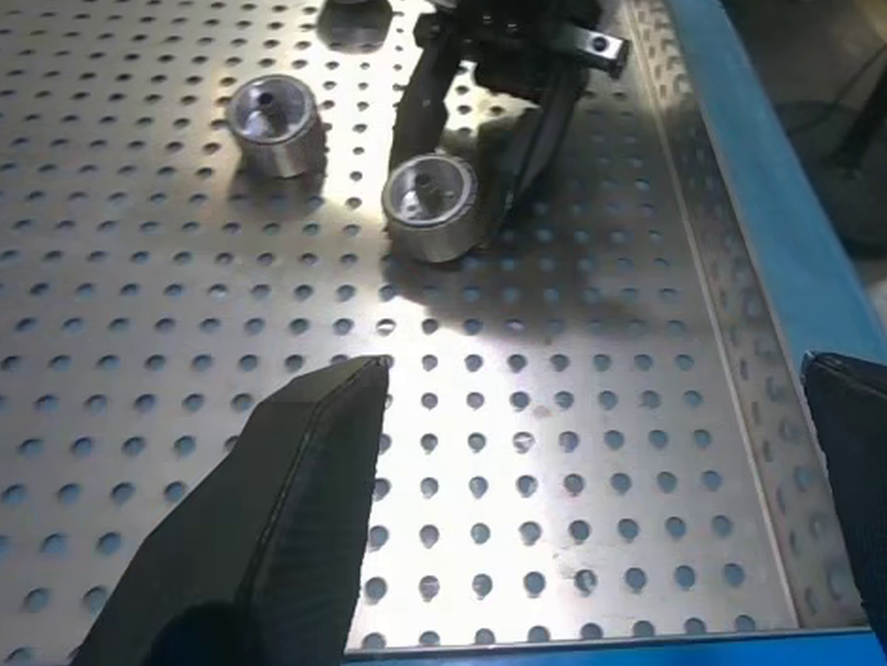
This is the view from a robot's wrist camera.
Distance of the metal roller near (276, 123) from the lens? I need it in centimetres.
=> 29
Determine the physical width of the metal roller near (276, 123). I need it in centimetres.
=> 3
